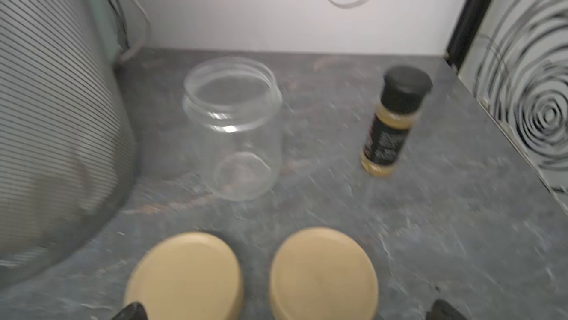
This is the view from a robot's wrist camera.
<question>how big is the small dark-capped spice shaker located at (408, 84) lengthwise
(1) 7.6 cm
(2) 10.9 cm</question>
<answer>2</answer>
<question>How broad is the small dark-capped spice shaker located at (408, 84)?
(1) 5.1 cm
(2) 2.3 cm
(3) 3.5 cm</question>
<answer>3</answer>
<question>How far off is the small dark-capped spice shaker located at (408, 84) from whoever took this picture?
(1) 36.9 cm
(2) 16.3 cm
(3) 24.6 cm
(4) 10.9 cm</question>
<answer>3</answer>
